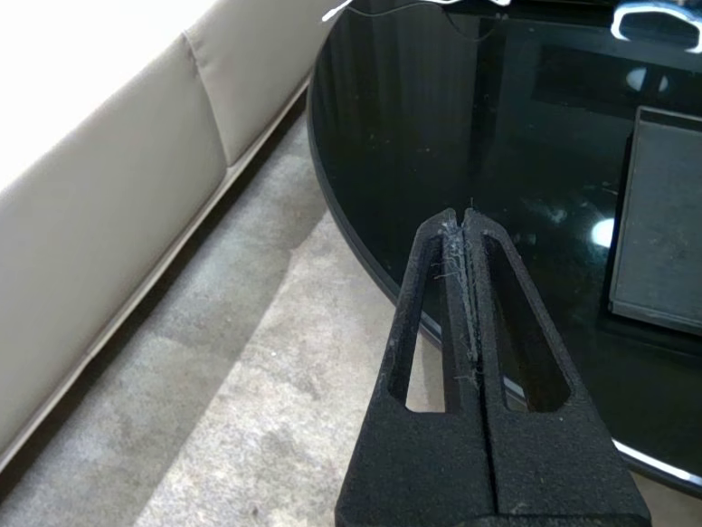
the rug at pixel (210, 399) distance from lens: 35.8 in
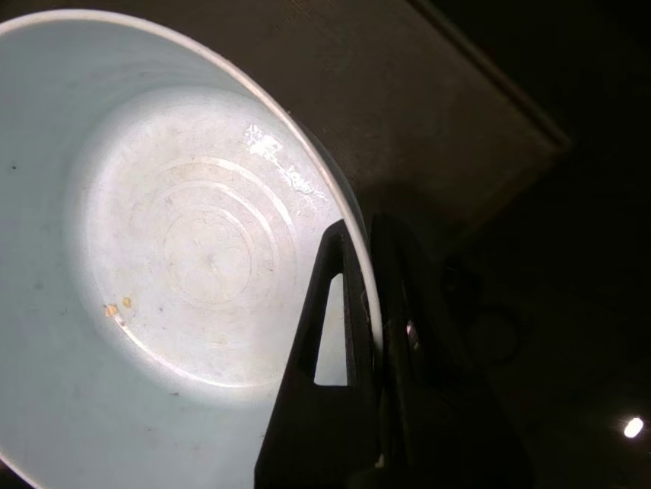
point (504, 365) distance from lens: 11.4 in
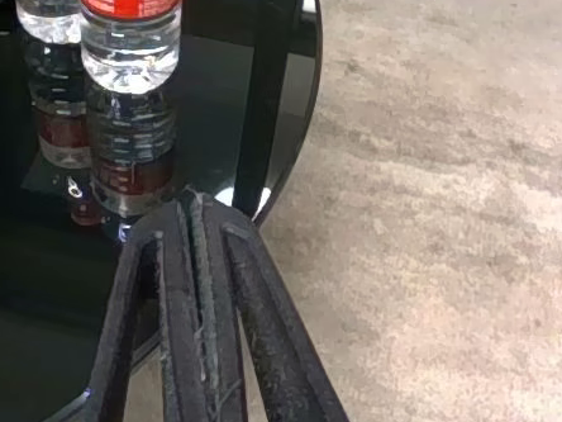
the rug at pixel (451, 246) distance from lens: 42.8 in
